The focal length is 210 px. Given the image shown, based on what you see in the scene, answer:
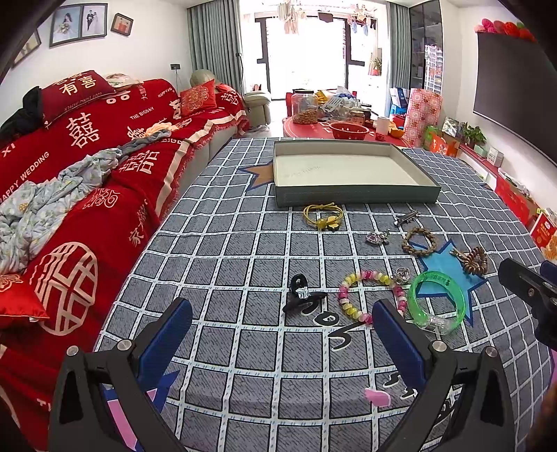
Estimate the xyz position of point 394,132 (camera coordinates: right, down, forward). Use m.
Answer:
(0.623, -0.578, 0.955)

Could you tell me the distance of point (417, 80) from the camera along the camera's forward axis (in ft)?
6.583

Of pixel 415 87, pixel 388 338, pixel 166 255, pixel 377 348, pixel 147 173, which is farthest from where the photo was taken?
pixel 415 87

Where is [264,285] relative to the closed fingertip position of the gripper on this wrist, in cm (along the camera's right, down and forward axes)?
(-1.7, 1.4, 8.6)

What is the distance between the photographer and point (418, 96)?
5.690 feet

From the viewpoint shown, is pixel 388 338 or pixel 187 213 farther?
pixel 187 213

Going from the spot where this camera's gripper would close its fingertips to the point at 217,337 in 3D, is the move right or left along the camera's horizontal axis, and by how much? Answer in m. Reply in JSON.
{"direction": "left", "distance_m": 0.058}

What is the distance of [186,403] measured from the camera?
12.5cm

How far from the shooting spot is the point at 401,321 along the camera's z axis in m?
0.079

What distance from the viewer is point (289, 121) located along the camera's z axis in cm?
119.0

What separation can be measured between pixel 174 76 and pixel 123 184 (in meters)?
2.367

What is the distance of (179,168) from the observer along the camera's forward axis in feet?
3.305

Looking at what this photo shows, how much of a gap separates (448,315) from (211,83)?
8.100 feet

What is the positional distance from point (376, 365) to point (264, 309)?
0.379 feet

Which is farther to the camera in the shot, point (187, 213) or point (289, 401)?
point (187, 213)

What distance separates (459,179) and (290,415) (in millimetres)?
596

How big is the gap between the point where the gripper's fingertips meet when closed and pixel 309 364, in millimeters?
77

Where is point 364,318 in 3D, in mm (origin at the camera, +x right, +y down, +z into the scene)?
(75, 72, 174)

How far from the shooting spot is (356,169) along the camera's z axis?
0.394m

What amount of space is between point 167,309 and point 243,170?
0.374 meters

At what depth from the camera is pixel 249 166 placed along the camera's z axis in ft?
1.412

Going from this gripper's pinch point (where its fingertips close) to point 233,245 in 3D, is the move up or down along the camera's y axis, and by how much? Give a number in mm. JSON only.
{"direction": "up", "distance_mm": 26}

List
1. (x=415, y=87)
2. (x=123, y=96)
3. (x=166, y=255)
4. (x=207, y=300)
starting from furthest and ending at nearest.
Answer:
(x=415, y=87)
(x=123, y=96)
(x=166, y=255)
(x=207, y=300)

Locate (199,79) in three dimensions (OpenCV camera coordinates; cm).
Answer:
(-97.1, -190.1, 192.4)

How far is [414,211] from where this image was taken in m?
0.286

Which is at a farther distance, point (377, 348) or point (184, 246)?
point (184, 246)

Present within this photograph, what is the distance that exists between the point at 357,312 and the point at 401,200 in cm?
22.2
